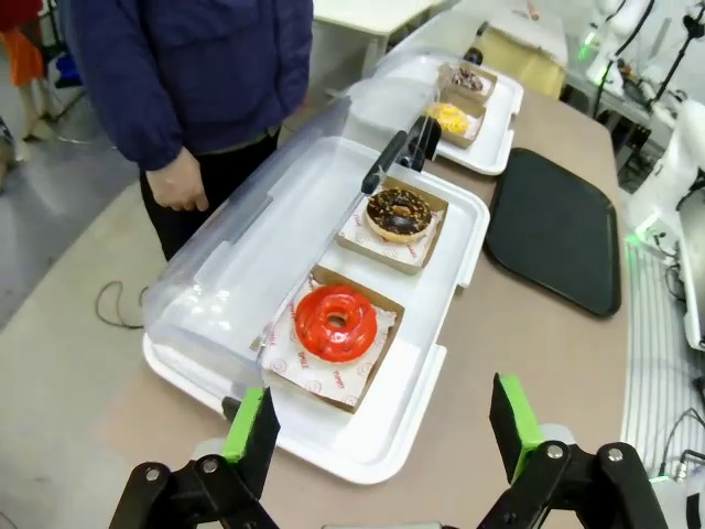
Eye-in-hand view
Prompt: Work out which of the black tray located at (555, 227) and the surface at (598, 405) is closer to the camera.
Response: That would be the surface at (598, 405).

Prompt: Work out which of the surface at (123, 183) and the surface at (354, 367) is closer to the camera.
Response: That would be the surface at (354, 367).

Prompt: Work out which of the surface at (43, 162) and the red donut located at (335, 323) is closer to the camera.
Response: That would be the red donut located at (335, 323).

Prompt: Work out which of the surface at (80, 250) and the surface at (666, 274) is closer to the camera.
Response: That would be the surface at (666, 274).

Prompt: What's the depth to the surface at (35, 323)? (Unit: centimeters) A rough figure will do.
Response: It's 123 cm away.

